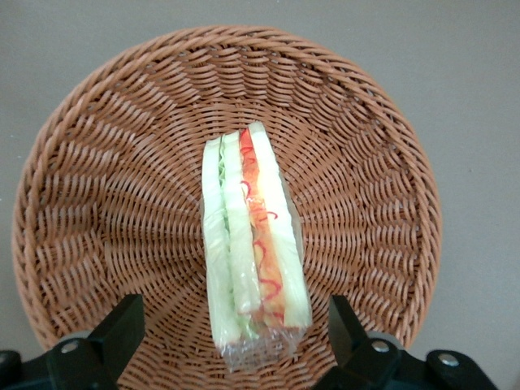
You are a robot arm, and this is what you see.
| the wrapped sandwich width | 5.1 centimetres |
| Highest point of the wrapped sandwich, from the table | 13.1 centimetres |
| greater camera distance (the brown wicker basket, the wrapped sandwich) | the brown wicker basket |
